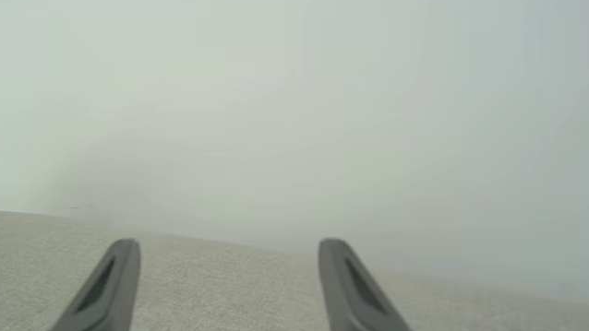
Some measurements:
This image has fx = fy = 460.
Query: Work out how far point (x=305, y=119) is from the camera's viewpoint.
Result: 56.8 centimetres.
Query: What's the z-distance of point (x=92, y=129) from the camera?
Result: 69.1 centimetres.
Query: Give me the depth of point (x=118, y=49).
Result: 62.5 centimetres.
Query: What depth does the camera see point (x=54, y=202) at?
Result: 78.4 centimetres.
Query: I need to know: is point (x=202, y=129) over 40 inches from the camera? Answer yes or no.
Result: No.
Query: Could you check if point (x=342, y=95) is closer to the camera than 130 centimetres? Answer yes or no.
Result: Yes.
